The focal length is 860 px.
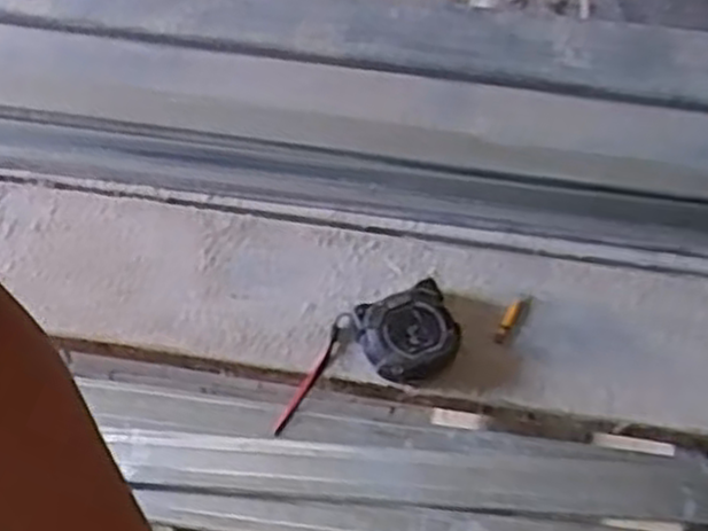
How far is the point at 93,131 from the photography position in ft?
2.823

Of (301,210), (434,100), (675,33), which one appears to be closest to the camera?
(301,210)

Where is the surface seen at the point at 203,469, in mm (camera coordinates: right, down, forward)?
(-134, 182, 750)

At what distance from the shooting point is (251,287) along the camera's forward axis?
31.54 inches

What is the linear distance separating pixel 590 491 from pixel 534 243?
0.237 m

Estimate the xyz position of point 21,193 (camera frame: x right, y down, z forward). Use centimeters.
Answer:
(-33.0, -7.3, 81.9)

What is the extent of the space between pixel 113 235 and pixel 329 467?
0.301m

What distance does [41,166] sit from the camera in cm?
84.4

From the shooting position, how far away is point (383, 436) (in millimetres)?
791

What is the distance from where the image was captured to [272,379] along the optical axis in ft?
2.621

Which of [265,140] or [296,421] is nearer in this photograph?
[296,421]

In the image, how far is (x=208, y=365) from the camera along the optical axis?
31.21 inches

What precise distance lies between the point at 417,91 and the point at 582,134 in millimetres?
177

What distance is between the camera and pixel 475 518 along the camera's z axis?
76.8 centimetres

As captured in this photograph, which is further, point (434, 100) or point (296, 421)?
point (434, 100)

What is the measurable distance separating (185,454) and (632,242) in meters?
0.473

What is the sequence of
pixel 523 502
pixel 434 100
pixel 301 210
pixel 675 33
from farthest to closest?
pixel 675 33 > pixel 434 100 > pixel 301 210 > pixel 523 502

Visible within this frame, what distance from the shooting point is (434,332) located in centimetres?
76.3

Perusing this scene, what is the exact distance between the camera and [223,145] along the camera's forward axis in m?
0.884

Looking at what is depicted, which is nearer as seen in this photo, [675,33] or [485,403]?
[485,403]

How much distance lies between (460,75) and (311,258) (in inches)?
12.46

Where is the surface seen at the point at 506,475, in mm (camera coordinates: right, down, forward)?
(129, 182, 767)

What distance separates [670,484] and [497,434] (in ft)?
0.486
